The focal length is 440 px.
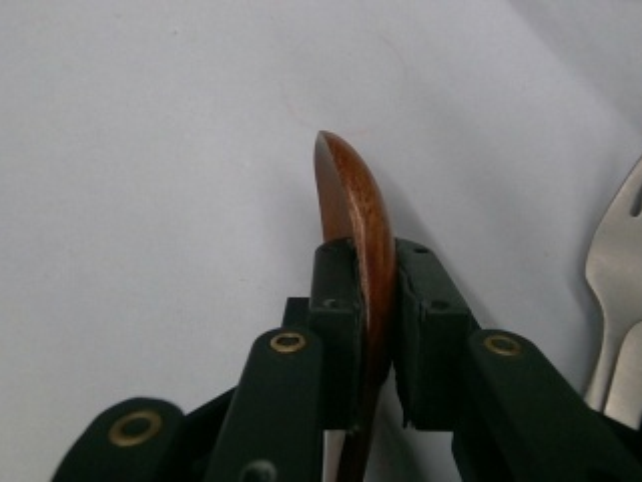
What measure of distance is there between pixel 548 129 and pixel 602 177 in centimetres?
2.0

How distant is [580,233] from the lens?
115 millimetres

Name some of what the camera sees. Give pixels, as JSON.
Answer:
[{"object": "wooden spoon", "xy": [356, 215]}]

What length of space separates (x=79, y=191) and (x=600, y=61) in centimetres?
16.1

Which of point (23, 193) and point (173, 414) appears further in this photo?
point (23, 193)

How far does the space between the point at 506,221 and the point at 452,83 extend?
0.149 feet

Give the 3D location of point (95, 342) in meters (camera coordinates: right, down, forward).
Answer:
(-0.061, 0.027, 0.117)

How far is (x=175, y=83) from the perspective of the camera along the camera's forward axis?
13.8cm

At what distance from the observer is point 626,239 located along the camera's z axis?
0.352 ft

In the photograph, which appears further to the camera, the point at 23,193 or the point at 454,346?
the point at 23,193

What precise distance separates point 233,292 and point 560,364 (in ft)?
0.280

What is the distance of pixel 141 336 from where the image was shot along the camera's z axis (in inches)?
4.60

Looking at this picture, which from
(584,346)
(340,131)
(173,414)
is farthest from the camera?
(340,131)

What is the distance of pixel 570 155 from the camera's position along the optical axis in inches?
4.77

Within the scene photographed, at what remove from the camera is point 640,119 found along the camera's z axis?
0.122 meters

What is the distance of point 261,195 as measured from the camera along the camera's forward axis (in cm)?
12.5

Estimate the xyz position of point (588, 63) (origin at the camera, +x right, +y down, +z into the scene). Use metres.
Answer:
(0.080, -0.053, 0.129)

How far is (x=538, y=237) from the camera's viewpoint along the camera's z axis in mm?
115
